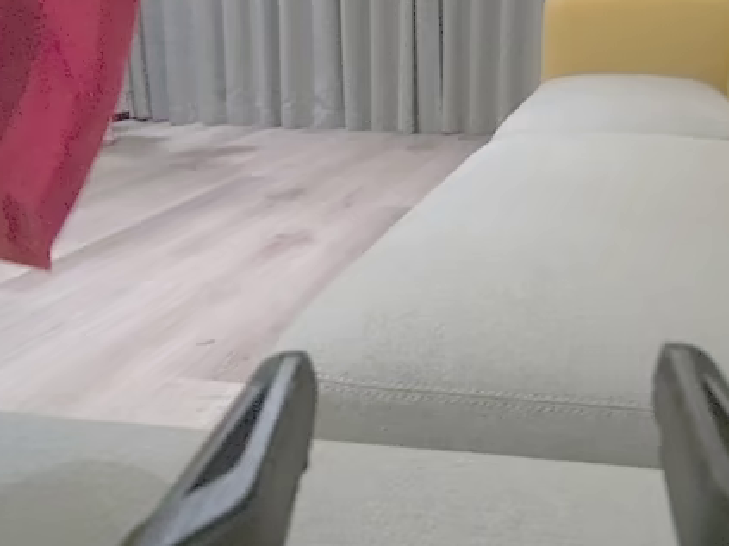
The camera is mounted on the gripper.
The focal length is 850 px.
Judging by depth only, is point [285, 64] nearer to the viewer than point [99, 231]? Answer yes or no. no
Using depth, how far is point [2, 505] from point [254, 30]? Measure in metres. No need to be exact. 3.7 metres
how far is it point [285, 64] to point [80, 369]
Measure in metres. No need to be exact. 2.6 metres
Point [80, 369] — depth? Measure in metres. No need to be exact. 1.5 metres
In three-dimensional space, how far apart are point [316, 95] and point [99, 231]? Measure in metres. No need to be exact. 1.8 metres
